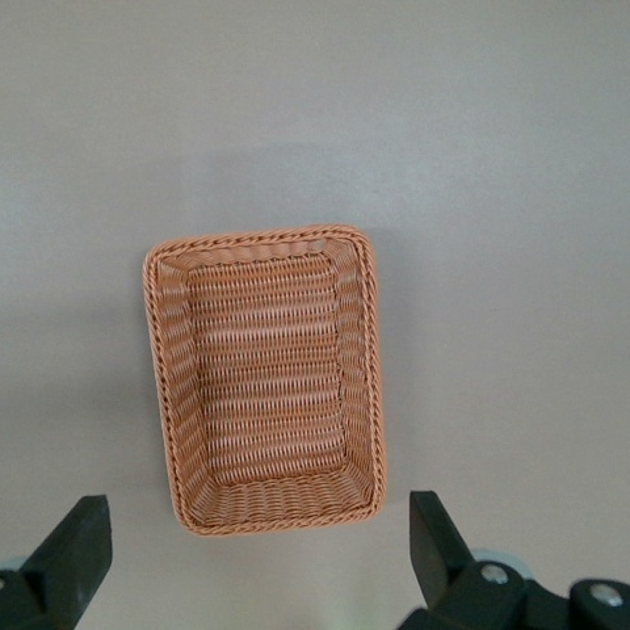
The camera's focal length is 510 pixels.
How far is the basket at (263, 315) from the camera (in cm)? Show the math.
Real span ≈ 33.8 cm
Edges: (254, 233), (284, 528)
Apparent span = sqrt((284 - 254)^2 + (528 - 233)^2) = 297 px
Distance from the camera = focal length * real span / apparent span = 510 * 33.8 / 297 = 58.0 cm
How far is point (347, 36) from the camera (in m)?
0.551
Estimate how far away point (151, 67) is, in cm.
55.2
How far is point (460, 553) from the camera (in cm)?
11.4
